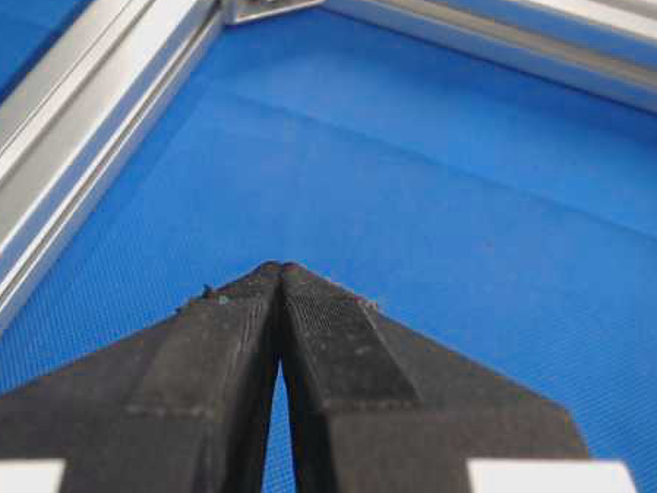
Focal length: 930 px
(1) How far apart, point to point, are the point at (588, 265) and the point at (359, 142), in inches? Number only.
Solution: 3
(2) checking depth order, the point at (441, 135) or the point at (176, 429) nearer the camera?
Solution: point at (176, 429)
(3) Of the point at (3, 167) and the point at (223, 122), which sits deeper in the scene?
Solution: point at (223, 122)
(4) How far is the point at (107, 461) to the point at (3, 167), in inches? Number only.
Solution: 8
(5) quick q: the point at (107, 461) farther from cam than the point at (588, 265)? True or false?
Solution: false
